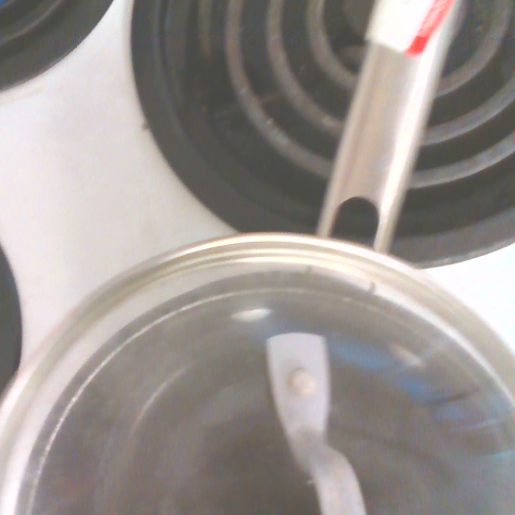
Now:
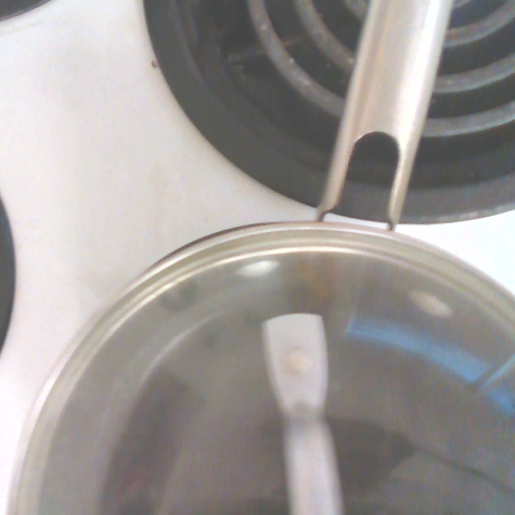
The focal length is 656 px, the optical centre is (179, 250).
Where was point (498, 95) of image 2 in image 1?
[466, 147]
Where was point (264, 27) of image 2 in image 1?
[243, 90]
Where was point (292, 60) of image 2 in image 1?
[270, 120]
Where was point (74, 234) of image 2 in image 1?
[74, 289]
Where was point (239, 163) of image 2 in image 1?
[225, 217]
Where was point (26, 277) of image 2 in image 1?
[32, 331]
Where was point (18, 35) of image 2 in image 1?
[18, 103]
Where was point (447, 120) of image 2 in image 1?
[417, 173]
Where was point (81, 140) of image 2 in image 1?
[79, 200]
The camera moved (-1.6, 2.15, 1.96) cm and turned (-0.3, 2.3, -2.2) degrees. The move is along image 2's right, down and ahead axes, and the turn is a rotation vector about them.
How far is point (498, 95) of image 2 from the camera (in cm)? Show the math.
Same point in image 1: (466, 147)
Lens distortion: small
Without the rotation = (466, 147) rotated by (0.3, -2.3, 2.2) degrees = (439, 156)
Disparity in y = 156 - 95 = 61 px
Pixels from centre = 156 - 250 = -94 px
Depth = (focal length * move down - pixels from centre * move ahead) / disparity = (656 * 2.15 - (-94) * 1.96) / 61 = (1410.4 - (-184.24)) / 61 = 1594.64 / 61 = 26.1 cm
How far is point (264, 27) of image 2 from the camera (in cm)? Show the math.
Same point in image 1: (243, 90)
Lens distortion: small
Without the rotation = (243, 90) rotated by (0.3, -2.3, 2.2) degrees = (223, 89)
Disparity in y = 89 - 27 = 62 px
Pixels from centre = 89 - 250 = -161 px
Depth = (focal length * move down - pixels from centre * move ahead) / disparity = (656 * 2.15 - (-161) * 1.96) / 62 = (1410.4 - (-315.56)) / 62 = 1725.96 / 62 = 27.8 cm
